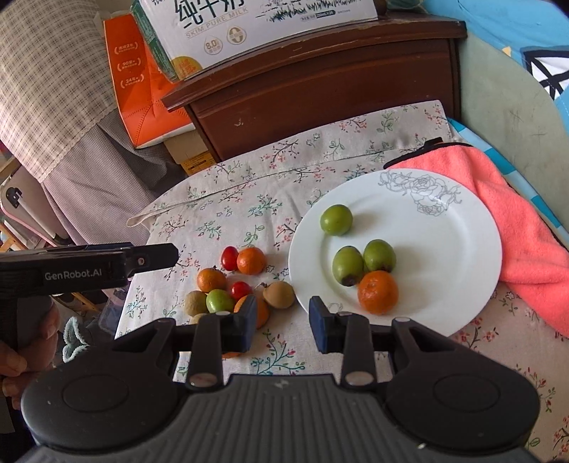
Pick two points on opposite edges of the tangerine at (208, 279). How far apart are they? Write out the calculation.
True size ≈ 3.1 cm
Edges: (196, 282), (225, 276)
Apparent size = √((225 - 196)² + (282 - 276)²) = 30 px
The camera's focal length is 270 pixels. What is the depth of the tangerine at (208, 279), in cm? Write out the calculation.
Depth = focal length × true size / apparent size = 270 × 3.1 / 30 = 27.9 cm
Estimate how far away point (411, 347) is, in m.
0.067
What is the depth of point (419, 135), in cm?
34.2
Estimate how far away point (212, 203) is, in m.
0.404
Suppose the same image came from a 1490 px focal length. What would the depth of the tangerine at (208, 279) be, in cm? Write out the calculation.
Depth = focal length × true size / apparent size = 1490 × 3.1 / 30 = 154.0 cm
